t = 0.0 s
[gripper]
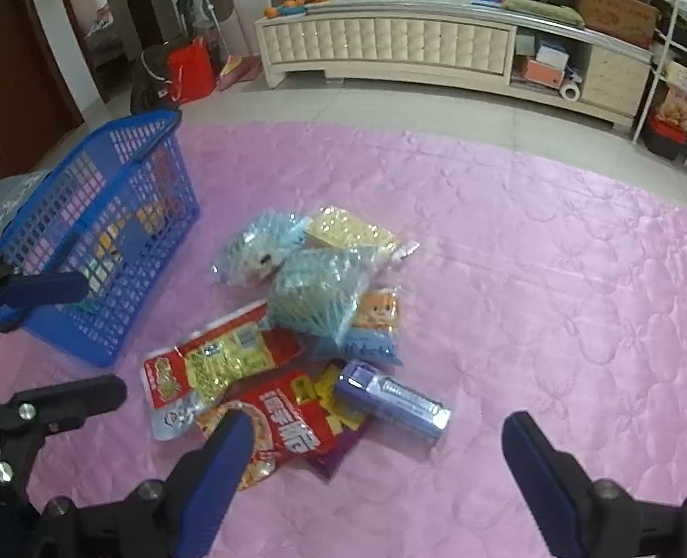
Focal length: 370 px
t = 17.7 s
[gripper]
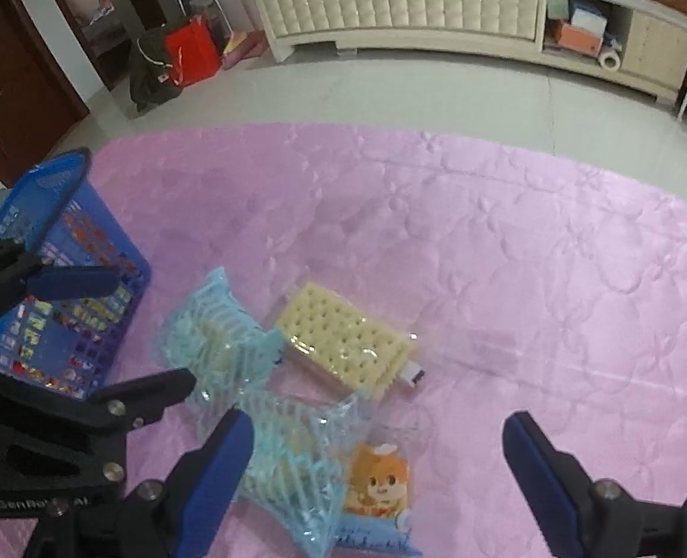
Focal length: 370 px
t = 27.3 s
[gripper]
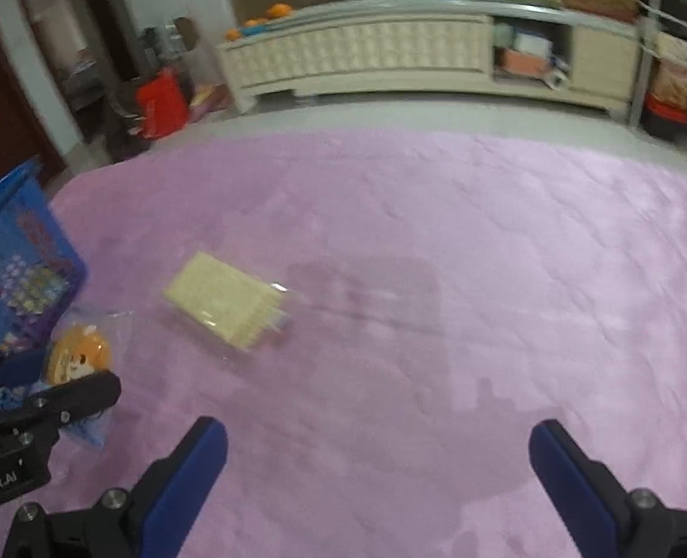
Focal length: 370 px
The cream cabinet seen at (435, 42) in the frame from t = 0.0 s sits 118.4 centimetres from the camera.
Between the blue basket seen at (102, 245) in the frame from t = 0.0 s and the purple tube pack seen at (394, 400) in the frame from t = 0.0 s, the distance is 25.6 centimetres.
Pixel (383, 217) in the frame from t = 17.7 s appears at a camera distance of 25.6 centimetres.
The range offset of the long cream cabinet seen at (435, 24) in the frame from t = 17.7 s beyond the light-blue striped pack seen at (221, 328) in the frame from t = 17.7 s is 82.4 centimetres.
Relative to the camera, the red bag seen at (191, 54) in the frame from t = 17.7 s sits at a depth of 138.8 centimetres.
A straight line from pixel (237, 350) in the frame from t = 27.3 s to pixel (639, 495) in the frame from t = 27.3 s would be 22.2 centimetres long.
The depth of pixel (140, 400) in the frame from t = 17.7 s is 12.3 centimetres.
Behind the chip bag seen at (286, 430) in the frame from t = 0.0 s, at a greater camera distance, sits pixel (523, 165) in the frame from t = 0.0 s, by 15.3 centimetres.
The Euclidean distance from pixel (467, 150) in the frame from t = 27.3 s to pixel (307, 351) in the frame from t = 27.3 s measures 22.9 centimetres.
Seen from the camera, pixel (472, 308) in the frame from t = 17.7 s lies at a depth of 20.7 centimetres.
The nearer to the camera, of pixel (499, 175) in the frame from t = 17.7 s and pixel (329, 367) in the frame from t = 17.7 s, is pixel (329, 367) in the frame from t = 17.7 s.
